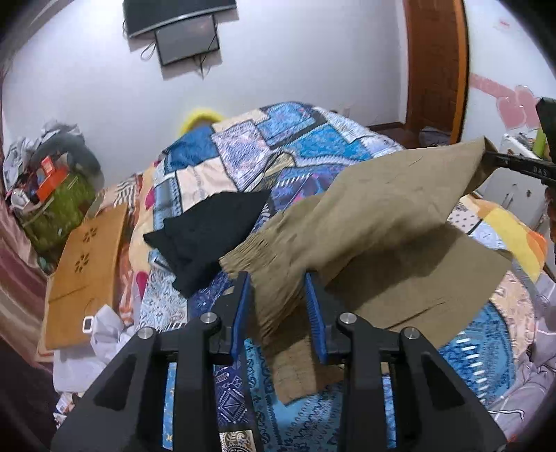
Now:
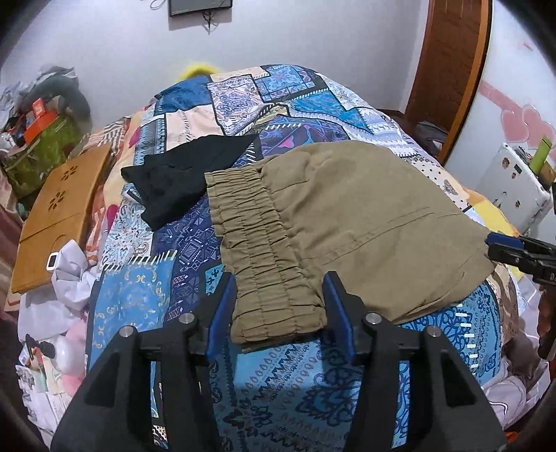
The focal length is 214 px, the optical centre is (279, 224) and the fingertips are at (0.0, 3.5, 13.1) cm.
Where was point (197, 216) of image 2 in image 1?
[226, 282]
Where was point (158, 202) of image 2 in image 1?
[186, 270]
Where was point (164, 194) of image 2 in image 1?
[191, 262]
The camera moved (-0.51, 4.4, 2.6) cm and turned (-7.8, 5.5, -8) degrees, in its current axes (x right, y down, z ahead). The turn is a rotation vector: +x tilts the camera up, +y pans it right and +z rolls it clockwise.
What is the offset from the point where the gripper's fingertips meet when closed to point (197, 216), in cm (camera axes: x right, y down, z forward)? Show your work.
Match in image 1: (226, 282)
Lens distortion: too large to triangulate
Estimated depth: about 27.7 cm
Right of the camera: about -11.1 cm
Down from the camera: about -1.1 cm
From the fingertips = (right, down, depth) - fingertips = (-11.1, -1.1, 27.7) - (0.0, 3.5, 13.1) = (-11.1, -4.6, 14.6) cm
Would closing now pinch that exact spot? no
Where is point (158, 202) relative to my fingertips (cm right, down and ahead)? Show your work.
Match in image 1: (186, 270)
Lens distortion: too large to triangulate
Estimated depth: about 29.5 cm
Right of the camera: about -18.9 cm
Down from the camera: about -3.4 cm
From the fingertips = (right, down, depth) - fingertips = (-18.9, -3.4, 29.5) - (0.0, 3.5, 13.1) = (-18.9, -6.9, 16.4) cm
Would closing now pinch that exact spot? no
